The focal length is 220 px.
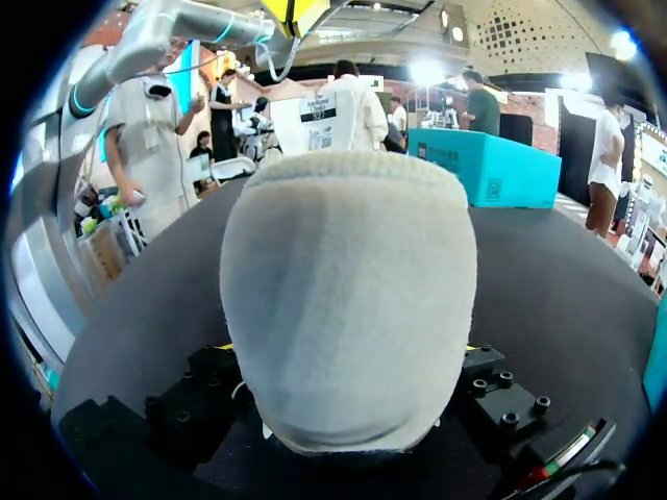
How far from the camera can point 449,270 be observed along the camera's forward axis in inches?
1.96

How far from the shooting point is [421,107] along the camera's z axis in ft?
12.719

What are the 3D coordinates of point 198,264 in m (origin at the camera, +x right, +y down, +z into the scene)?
(-0.192, 0.010, 0.235)

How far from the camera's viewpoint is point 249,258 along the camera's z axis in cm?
4.9

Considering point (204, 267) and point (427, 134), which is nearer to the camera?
point (204, 267)

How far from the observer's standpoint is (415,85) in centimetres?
369.4

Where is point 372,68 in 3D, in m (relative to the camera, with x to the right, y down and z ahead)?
(0.599, -4.626, 3.896)

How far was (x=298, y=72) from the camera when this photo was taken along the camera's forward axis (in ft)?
13.721

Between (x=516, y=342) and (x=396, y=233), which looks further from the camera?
(x=516, y=342)

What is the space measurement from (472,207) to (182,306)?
0.455m

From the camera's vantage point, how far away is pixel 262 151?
9.140 ft

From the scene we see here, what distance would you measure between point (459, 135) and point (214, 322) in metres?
0.491

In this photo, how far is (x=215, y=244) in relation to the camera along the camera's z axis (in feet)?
0.909

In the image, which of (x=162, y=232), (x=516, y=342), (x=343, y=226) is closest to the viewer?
(x=343, y=226)

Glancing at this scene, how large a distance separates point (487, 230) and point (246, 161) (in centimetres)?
164.8

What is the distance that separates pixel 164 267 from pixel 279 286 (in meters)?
0.310

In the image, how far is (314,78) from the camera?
432.6 centimetres

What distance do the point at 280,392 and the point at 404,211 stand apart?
0.179ft

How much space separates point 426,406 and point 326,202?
0.204ft

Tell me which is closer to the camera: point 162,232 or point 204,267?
point 204,267

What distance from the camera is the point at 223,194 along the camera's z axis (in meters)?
0.547

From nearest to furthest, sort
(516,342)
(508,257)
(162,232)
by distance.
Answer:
(516,342) → (508,257) → (162,232)

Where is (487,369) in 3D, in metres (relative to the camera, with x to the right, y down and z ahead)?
(0.052, 0.042, 0.062)
